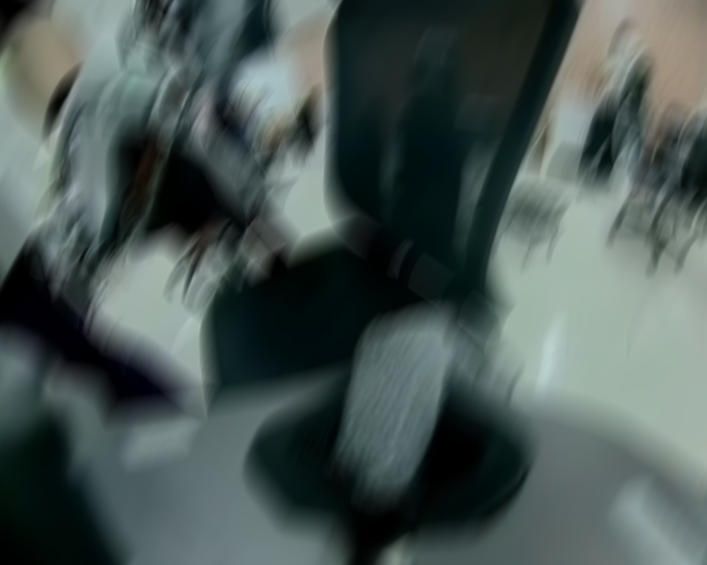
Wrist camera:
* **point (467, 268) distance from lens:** 25.7 centimeters
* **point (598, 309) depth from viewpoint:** 62.2 centimeters
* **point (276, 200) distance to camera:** 238.2 centimeters
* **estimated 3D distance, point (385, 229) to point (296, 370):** 30.2 centimeters
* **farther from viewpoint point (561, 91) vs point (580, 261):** point (561, 91)
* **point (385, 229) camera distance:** 41.9 centimeters
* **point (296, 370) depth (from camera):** 36.4 centimeters
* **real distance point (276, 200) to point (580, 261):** 276.6 centimeters
